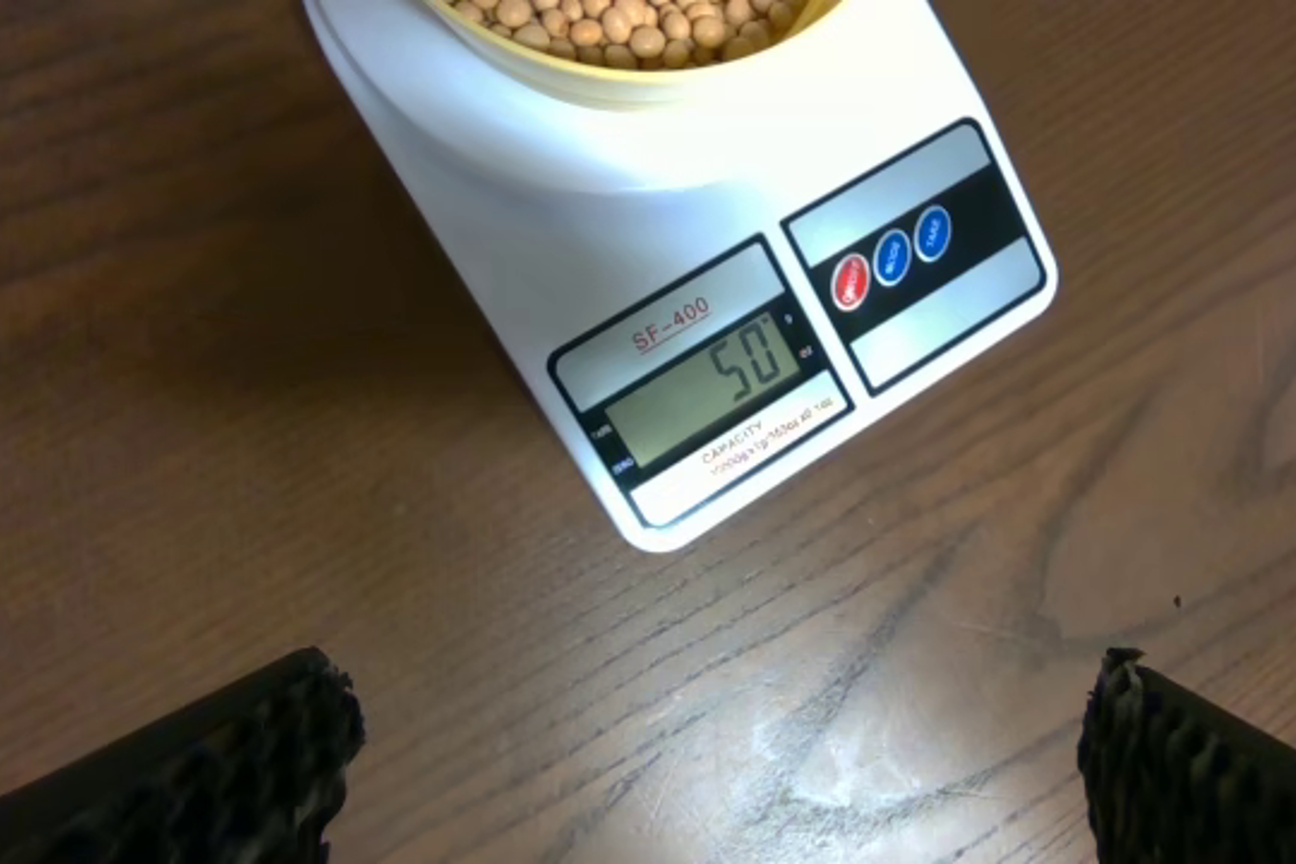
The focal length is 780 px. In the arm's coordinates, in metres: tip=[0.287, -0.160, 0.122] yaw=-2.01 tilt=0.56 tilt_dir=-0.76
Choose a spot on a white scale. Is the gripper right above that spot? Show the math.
White scale: pixel (747, 260)
Where the gripper would land: (636, 581)
Offset right in the image ~ 0.026 m
Offset up in the image ~ 0.088 m
Image right, in the arm's axes = (cos(yaw), sin(yaw)) = (cos(-2.01), sin(-2.01)) = (-0.425, -0.905)
Image up, in the arm's axes = (-sin(yaw), cos(yaw)) = (0.905, -0.425)
Move = offset right * image right + offset up * image up = 0.026 * (-0.425, -0.905) + 0.088 * (0.905, -0.425) = (0.069, -0.061) m
Target = tip + move = (0.287, -0.160) + (0.069, -0.061) = (0.356, -0.221) m
Length of the move = sqrt(0.069**2 + (-0.061)**2) = 0.092 m
Lined up (within 0.02 m)? 0.092 >= 0.02, so no
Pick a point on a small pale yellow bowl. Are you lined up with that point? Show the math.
Small pale yellow bowl: pixel (591, 85)
Where the gripper would land: (636, 581)
Offset right in the image ~ -0.017 m
Offset up in the image ~ 0.108 m
Image right, in the arm's axes = (cos(yaw), sin(yaw)) = (cos(-2.01), sin(-2.01)) = (-0.425, -0.905)
Image up, in the arm's axes = (-sin(yaw), cos(yaw)) = (0.905, -0.425)
Move = offset right * image right + offset up * image up = -0.017 * (-0.425, -0.905) + 0.108 * (0.905, -0.425) = (0.105, -0.031) m
Target = tip + move = (0.287, -0.160) + (0.105, -0.031) = (0.392, -0.191) m
Length of the move = sqrt(0.105**2 + (-0.031)**2) = 0.109 m
Lined up (within 0.02 m)? 0.109 >= 0.02, so no
